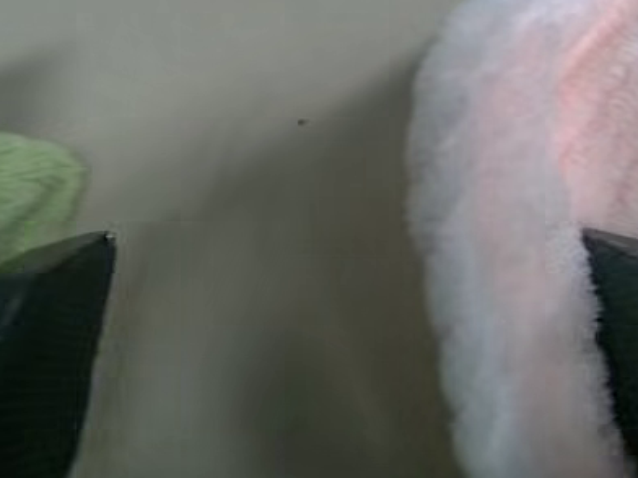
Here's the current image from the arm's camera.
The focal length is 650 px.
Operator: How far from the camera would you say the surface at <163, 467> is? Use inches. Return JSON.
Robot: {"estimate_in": 4.3}
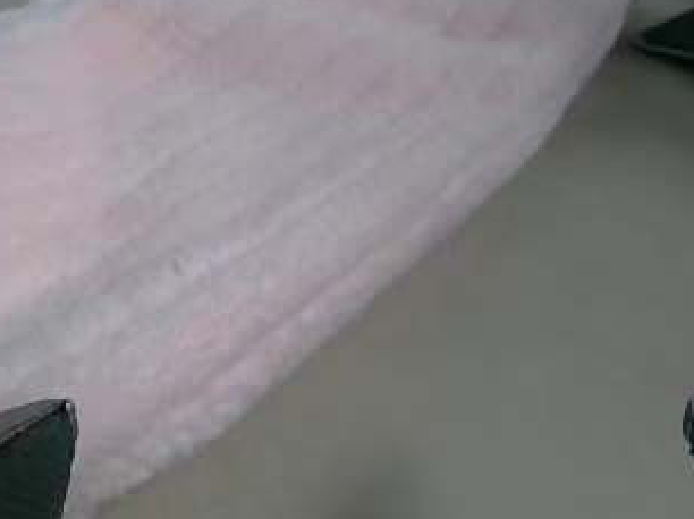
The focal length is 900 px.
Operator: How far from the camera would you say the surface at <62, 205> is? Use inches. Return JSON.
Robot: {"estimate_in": 6.8}
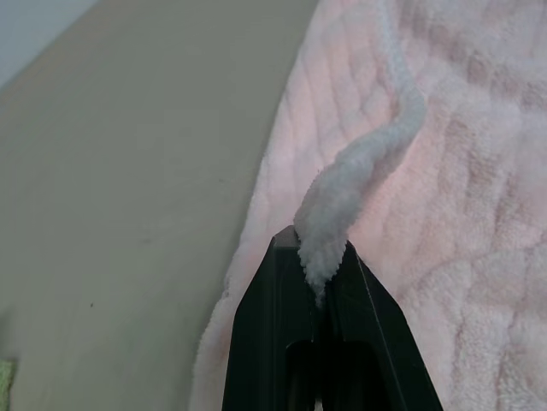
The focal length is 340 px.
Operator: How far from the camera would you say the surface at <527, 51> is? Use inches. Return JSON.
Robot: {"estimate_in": 5.4}
